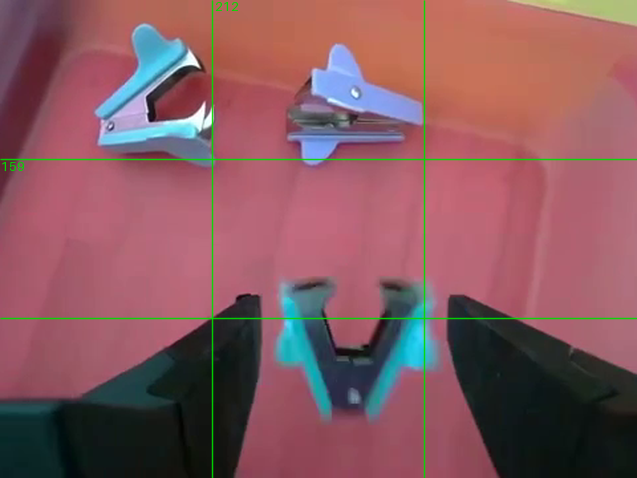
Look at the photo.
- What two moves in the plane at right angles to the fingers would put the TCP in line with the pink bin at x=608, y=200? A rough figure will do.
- right: 0.09 m; up: 0.02 m
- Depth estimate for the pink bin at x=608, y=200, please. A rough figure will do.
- 0.15 m
